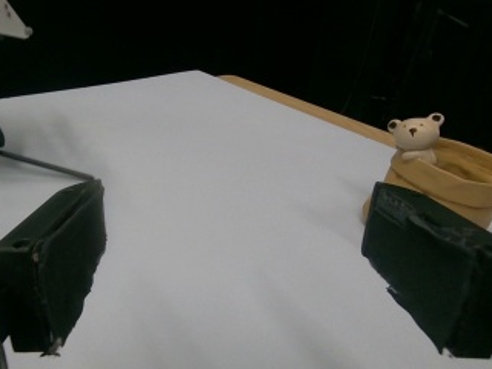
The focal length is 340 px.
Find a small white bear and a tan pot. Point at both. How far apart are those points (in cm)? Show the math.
Small white bear: pixel (415, 131), depth ≈ 23.9 cm
Tan pot: pixel (488, 172), depth ≈ 25.7 cm
Difference in the image plane ≈ 7.4 cm
Depth difference = 25.7 - 23.9 = 1.8 cm
Total distance = sqrt(difference in the image plane^2 + depth difference^2) = sqrt(7.4^2 + 1.8^2) = 7.6 cm
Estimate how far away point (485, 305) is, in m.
0.063
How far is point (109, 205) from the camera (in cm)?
31.0
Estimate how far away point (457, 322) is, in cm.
6.5
